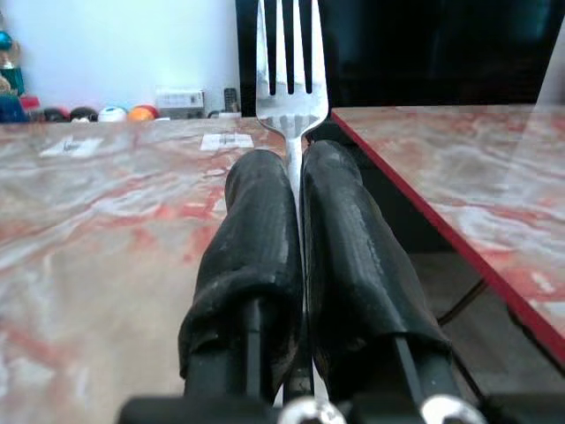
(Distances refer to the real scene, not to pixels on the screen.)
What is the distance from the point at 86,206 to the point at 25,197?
0.092 metres

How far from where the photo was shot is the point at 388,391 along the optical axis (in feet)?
0.220

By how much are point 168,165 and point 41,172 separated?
0.185 m

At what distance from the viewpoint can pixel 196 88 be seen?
3.778 feet

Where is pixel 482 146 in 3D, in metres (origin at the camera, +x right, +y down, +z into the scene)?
(0.344, -0.107, 0.609)

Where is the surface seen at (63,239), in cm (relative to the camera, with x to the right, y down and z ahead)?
(-23.0, 3.3, 37.5)

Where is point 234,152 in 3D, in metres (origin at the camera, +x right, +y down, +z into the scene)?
(-0.083, -0.098, 0.625)

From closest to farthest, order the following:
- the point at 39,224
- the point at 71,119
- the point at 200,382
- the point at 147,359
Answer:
the point at 200,382 → the point at 147,359 → the point at 39,224 → the point at 71,119

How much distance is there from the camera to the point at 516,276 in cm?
32.1

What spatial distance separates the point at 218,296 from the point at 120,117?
1.160 m

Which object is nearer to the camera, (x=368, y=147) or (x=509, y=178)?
(x=509, y=178)

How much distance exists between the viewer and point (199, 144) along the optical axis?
0.664 meters

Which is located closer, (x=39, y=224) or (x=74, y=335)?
(x=74, y=335)

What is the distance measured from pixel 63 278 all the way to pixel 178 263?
0.332 feet

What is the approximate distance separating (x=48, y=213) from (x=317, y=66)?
0.426 metres

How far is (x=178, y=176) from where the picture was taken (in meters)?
0.528

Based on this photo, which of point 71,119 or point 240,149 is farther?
point 71,119

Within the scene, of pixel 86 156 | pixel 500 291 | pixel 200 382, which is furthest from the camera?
pixel 86 156

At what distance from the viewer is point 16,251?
357mm

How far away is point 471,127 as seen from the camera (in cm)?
73.5

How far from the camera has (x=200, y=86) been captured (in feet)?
3.776

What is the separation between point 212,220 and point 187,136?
0.348 m

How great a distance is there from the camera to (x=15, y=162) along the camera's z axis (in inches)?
22.72
